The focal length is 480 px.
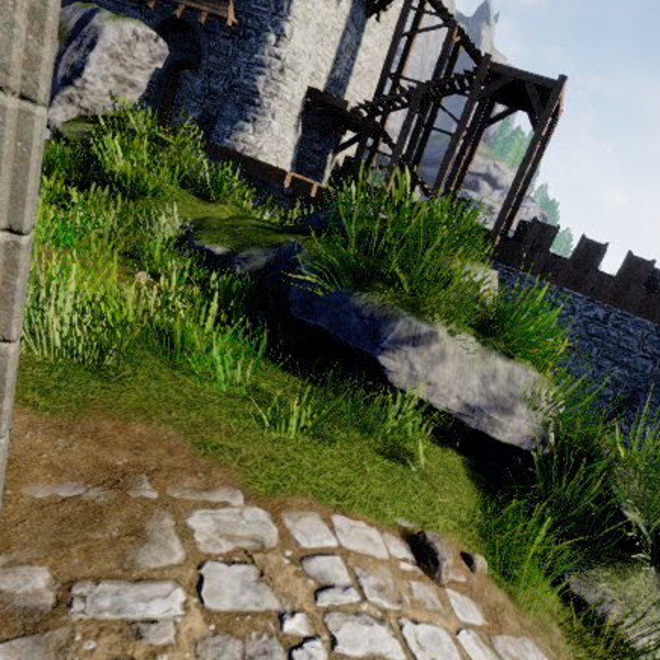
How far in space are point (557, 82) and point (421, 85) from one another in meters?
5.30

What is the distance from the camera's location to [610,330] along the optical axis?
1952 centimetres

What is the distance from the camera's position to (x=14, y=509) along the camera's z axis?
1990 mm

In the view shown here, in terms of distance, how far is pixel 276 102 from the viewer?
2077 centimetres

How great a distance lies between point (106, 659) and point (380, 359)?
2913mm

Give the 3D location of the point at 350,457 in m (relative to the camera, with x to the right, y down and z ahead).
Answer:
(0.15, 0.92, 3.35)

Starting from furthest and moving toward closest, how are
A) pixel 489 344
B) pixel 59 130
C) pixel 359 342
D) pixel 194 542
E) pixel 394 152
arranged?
pixel 394 152
pixel 59 130
pixel 489 344
pixel 359 342
pixel 194 542

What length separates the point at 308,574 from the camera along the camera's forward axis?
6.86 feet

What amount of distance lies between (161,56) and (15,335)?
11.7 meters

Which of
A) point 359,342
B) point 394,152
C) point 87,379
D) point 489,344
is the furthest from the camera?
point 394,152

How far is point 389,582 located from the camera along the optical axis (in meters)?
2.33

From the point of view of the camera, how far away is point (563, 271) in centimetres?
1996

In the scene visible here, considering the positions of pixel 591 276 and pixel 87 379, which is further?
pixel 591 276

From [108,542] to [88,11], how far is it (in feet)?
40.9

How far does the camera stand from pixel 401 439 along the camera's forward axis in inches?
156

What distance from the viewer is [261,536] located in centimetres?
223

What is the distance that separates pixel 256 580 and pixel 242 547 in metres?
0.20

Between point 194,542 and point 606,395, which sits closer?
point 194,542

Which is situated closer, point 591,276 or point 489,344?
point 489,344

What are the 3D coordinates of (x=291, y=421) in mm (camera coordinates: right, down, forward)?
(-248, 628, 3217)

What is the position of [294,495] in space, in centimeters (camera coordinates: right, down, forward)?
(-19, 93, 263)

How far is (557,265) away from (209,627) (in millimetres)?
21302

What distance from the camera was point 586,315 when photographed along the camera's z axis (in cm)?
1986
